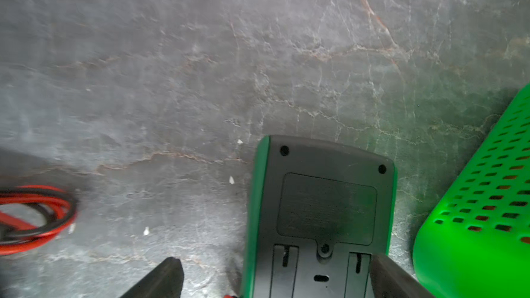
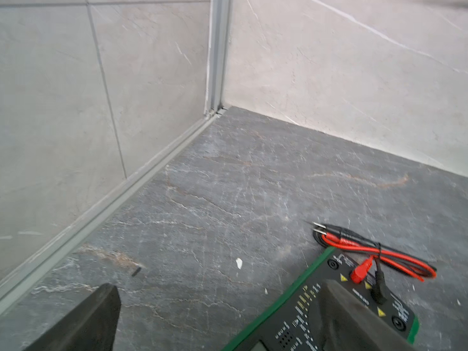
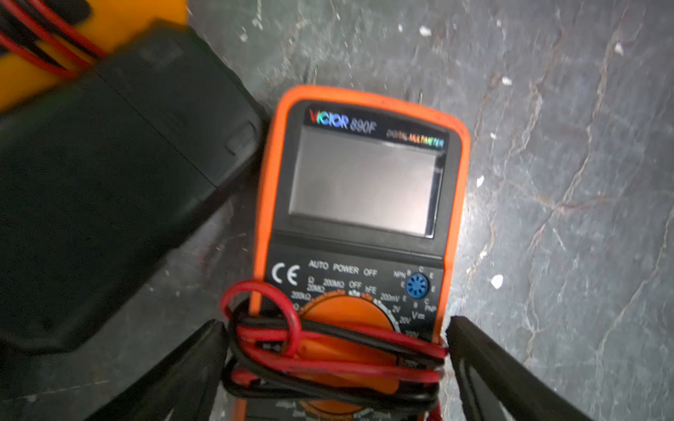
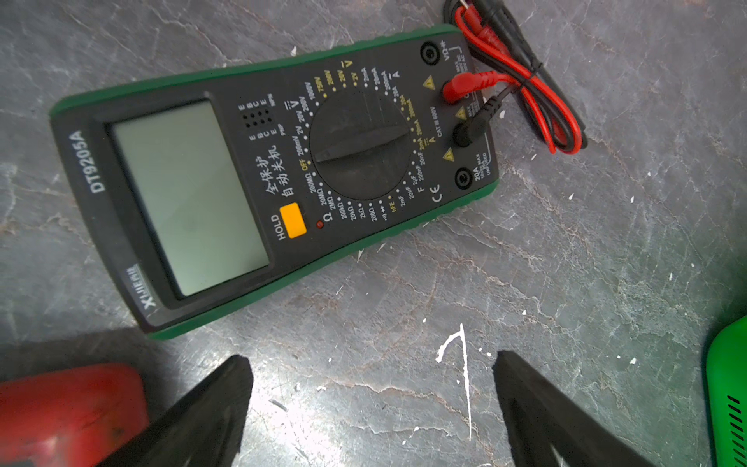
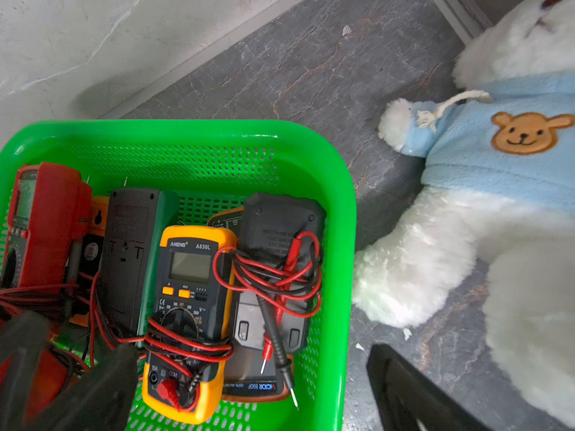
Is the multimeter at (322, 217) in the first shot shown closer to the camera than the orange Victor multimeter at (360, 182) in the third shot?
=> Nope.
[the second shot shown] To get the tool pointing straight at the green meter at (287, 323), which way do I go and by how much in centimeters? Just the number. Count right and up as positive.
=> 5.1, -7.5
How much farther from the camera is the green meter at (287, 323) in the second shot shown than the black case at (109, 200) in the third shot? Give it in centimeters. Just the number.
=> 7.1
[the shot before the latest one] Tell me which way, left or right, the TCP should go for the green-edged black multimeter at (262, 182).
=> left
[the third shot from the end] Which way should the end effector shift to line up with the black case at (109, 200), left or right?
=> left
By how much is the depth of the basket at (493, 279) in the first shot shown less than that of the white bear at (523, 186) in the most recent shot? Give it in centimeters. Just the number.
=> 7.7
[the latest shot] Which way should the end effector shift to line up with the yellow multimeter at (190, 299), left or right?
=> left
